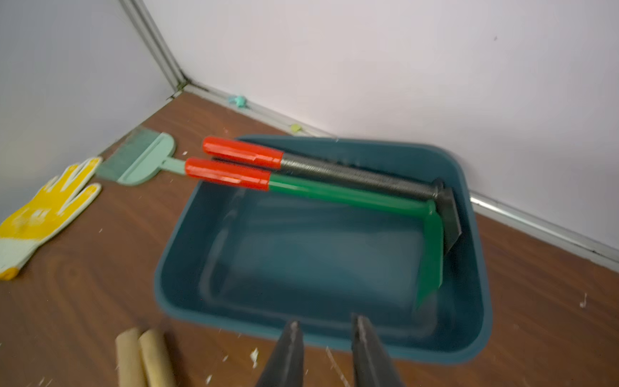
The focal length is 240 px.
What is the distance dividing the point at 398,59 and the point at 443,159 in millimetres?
132

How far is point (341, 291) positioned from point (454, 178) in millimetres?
196

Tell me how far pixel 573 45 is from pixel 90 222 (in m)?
0.667

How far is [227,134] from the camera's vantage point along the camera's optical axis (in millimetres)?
509

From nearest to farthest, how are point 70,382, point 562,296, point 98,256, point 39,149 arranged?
point 562,296, point 70,382, point 98,256, point 39,149

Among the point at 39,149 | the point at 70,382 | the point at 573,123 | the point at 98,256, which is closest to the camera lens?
the point at 573,123

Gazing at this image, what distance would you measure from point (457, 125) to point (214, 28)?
1.433ft

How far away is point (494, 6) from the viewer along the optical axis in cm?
21.0

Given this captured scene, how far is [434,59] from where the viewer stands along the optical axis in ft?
0.876

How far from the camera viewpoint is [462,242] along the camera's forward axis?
10.36 inches

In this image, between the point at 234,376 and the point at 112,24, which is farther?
the point at 112,24

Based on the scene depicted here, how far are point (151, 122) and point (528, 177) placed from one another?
0.700 metres

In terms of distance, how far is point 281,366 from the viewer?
0.071m

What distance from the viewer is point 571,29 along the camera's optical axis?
190mm

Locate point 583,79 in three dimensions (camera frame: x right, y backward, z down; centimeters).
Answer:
(24.7, -20.5, -9.6)

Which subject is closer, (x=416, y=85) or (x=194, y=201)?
(x=416, y=85)

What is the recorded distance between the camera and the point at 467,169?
0.338 metres

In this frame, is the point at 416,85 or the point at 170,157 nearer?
the point at 416,85

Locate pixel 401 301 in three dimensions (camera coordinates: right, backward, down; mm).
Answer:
(113, -287, 124)

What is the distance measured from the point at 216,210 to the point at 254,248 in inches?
3.05

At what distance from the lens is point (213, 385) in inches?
10.72

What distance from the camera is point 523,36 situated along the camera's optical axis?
0.211 meters

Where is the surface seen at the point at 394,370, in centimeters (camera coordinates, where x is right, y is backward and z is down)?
(2.5, -6.7, 4.8)
